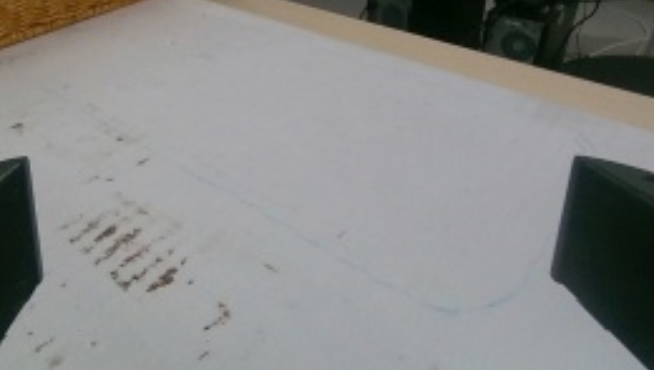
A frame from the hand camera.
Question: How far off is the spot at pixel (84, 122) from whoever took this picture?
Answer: Approx. 33.7 centimetres.

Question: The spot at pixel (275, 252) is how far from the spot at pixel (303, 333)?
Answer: Approx. 4.5 centimetres.

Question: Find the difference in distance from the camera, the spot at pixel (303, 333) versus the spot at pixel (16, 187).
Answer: Approx. 14.0 centimetres.

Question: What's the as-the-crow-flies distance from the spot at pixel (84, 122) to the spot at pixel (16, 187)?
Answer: Approx. 28.6 centimetres.

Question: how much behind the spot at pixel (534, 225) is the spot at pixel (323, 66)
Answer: Approx. 13.5 centimetres.

